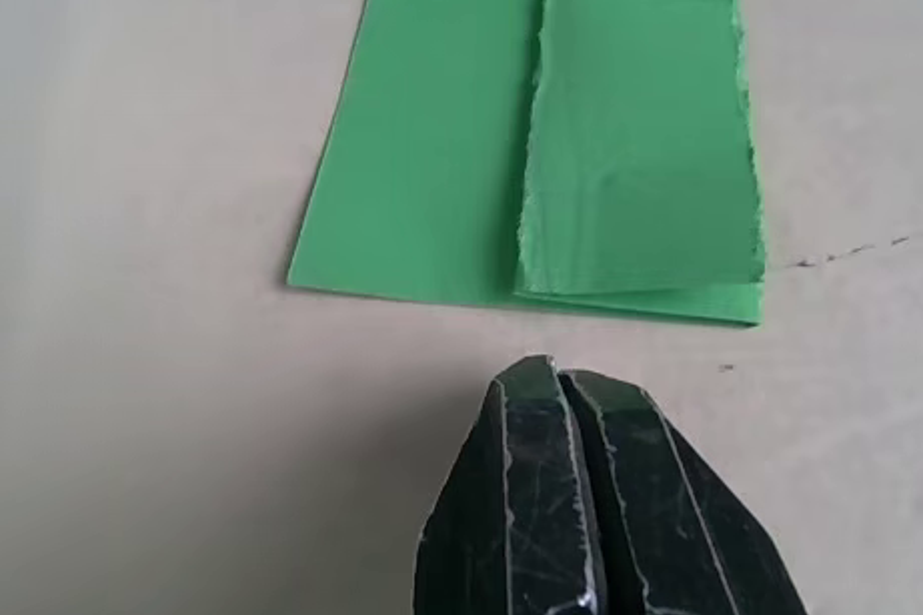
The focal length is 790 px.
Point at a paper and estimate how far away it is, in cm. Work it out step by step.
Pixel: (505, 35)
Opposite edges: (355, 47), (741, 72)
Size in the image = √((741 - 355)² + (72 - 47)²) = 387 px
True size ≈ 6.8 cm
Distance from the camera = focal length × true size / size in the image = 790 × 6.8 / 387 = 13.9 cm
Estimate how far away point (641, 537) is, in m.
0.06
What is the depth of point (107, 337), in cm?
11.6
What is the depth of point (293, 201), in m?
0.13
